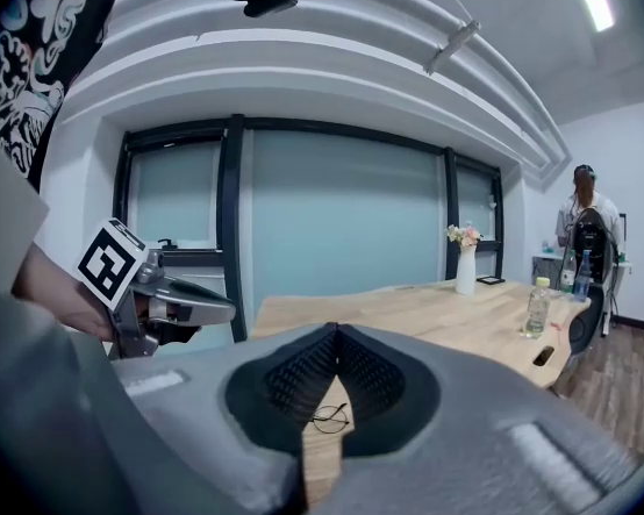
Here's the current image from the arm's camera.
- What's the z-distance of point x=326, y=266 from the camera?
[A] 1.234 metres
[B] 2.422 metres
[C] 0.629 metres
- [A]
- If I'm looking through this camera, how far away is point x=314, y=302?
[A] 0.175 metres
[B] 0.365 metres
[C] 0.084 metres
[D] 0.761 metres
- [D]
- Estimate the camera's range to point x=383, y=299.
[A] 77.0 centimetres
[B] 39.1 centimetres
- [A]
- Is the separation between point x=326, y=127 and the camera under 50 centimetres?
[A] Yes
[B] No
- [B]
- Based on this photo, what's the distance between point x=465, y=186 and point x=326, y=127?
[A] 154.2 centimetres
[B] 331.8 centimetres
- [A]
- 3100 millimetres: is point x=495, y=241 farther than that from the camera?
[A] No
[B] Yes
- [A]
